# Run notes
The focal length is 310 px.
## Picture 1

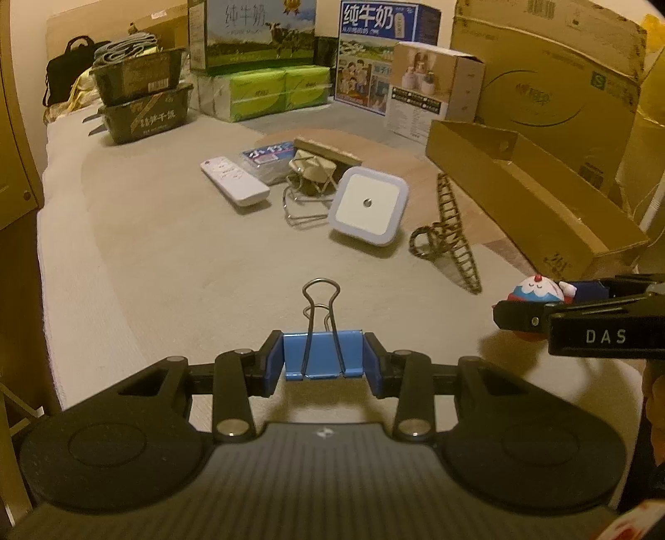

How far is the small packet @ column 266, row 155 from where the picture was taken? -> The small packet @ column 266, row 155 sits about 35.7 cm away.
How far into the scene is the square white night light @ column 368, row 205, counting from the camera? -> Somewhere near 27.6 cm.
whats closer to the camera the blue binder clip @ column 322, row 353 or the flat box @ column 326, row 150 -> It looks like the blue binder clip is nearer.
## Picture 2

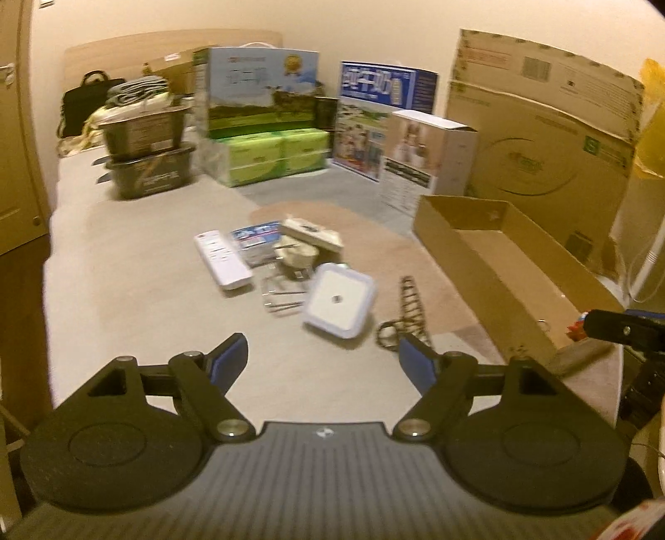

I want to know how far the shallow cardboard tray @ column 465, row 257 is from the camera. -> Maybe 36.5 cm.
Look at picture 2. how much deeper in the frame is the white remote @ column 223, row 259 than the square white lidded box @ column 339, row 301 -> The white remote @ column 223, row 259 is farther by 7.3 cm.
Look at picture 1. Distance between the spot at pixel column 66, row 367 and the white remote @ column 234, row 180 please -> Somewhere around 26.1 cm.
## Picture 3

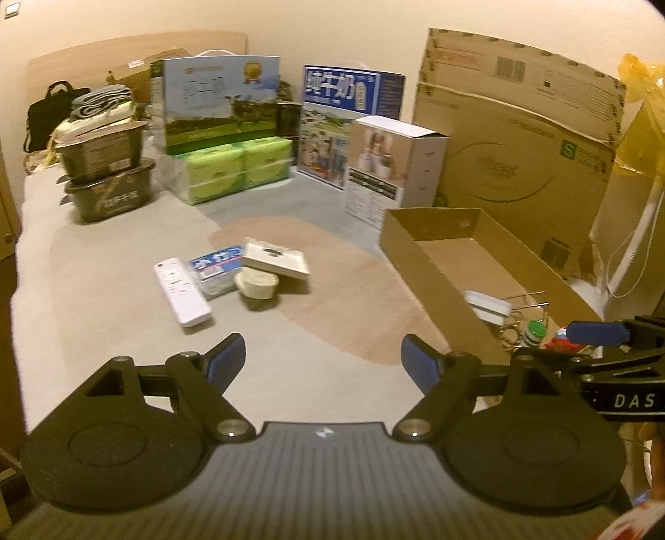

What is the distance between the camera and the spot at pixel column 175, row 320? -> I'd say 33.1 cm.
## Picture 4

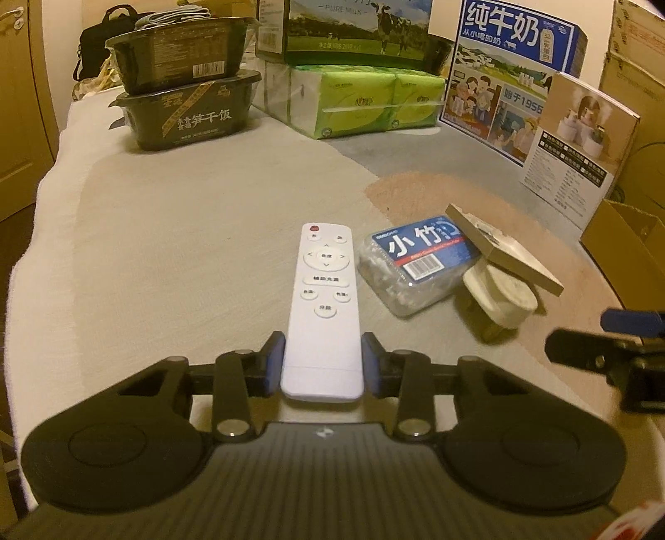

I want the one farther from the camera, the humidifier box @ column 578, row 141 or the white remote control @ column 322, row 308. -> The farther one is the humidifier box.
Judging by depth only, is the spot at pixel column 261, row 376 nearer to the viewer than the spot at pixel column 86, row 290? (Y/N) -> Y
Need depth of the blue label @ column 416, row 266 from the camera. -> The depth is 18.6 cm.
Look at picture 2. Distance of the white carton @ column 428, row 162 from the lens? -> The white carton @ column 428, row 162 sits about 49.5 cm away.
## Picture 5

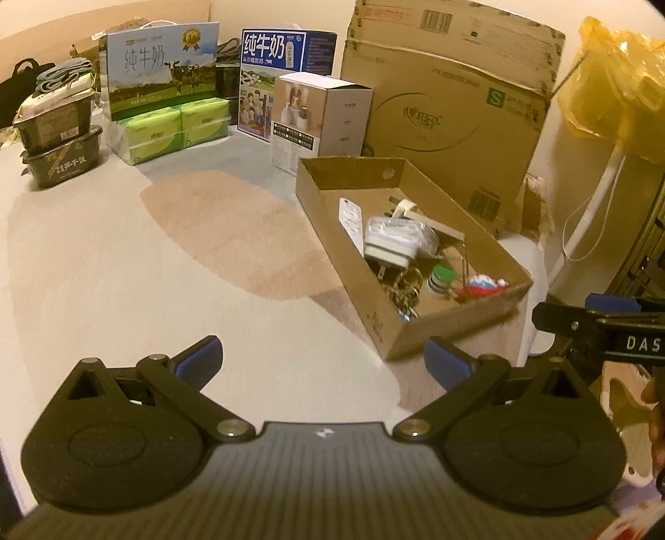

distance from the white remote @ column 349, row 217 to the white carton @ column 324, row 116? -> 17.6 cm
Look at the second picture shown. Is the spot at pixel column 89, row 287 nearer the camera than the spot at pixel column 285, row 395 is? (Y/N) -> N
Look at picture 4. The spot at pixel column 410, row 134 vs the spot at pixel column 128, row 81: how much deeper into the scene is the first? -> The spot at pixel column 410, row 134 is 16.1 cm farther back.
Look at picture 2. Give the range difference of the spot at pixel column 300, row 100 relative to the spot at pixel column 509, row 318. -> My estimate is 37.8 cm.
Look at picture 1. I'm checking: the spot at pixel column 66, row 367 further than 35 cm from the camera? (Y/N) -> N
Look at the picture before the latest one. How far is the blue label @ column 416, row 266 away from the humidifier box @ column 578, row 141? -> 32.6 cm
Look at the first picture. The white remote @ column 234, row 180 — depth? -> Approximately 33.6 cm.
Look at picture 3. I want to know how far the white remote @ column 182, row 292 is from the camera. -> I'd estimate 34.8 cm.
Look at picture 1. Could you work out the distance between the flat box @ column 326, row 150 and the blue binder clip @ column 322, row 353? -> I'd say 27.3 cm.
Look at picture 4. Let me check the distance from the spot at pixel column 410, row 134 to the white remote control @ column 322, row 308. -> ~38.7 cm
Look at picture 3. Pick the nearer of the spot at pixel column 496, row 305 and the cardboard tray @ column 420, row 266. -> The nearer one is the spot at pixel column 496, row 305.
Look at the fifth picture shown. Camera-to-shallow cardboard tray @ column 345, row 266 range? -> 35.7 cm or so.
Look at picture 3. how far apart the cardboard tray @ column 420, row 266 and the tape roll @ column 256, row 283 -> Estimated: 20.6 cm.
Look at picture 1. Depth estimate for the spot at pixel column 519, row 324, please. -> Close to 15.2 cm.
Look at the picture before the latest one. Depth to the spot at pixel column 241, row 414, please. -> Close to 6.6 cm.
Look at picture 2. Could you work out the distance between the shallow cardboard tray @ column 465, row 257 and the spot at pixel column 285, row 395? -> I get 27.1 cm.
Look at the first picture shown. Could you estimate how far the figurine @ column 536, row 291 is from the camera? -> Maybe 16.6 cm.
